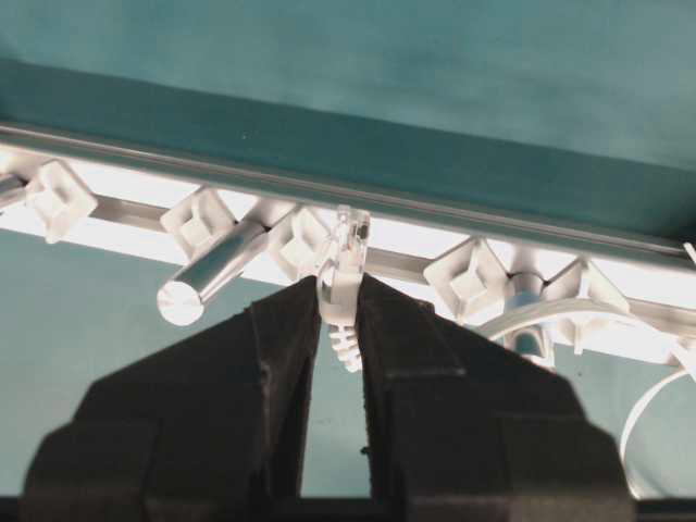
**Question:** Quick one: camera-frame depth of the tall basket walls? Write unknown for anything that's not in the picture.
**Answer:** unknown

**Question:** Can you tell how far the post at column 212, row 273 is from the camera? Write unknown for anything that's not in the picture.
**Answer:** The camera sees the post at column 212, row 273 at a depth of 179 mm.

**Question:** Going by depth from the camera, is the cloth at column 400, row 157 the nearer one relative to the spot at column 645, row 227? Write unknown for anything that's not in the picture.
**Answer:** unknown

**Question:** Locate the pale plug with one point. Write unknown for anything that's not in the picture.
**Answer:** column 346, row 253

